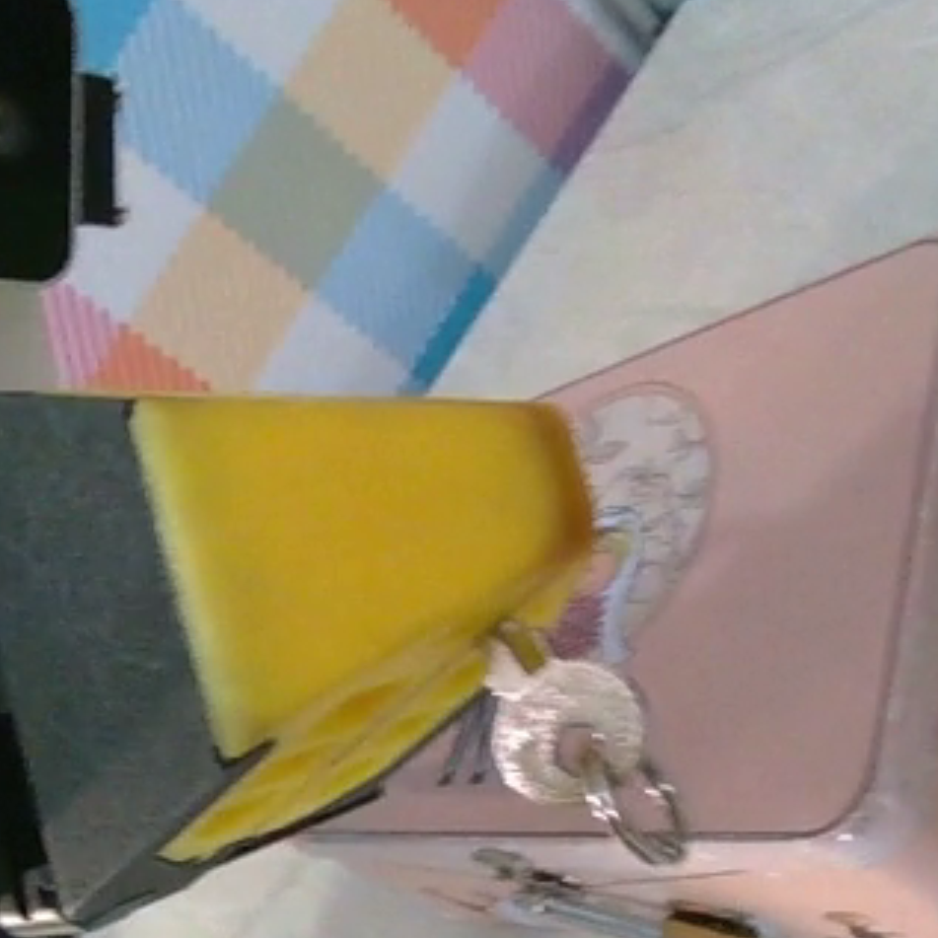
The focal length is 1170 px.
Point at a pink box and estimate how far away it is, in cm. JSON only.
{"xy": [838, 587], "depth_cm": 27.8}
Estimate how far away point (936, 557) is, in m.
0.268
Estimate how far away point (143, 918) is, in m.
0.664
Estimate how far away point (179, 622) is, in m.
0.106
